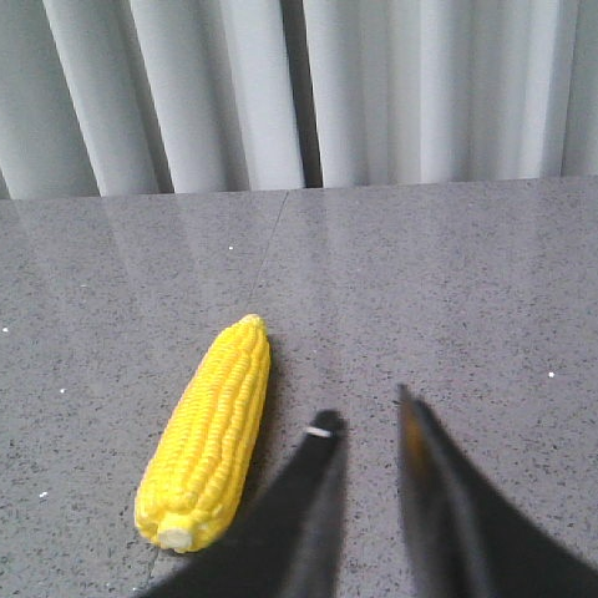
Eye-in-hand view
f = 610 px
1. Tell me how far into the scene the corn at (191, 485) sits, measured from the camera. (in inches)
11.7 inches
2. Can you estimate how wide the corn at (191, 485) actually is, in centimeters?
4.8 centimeters
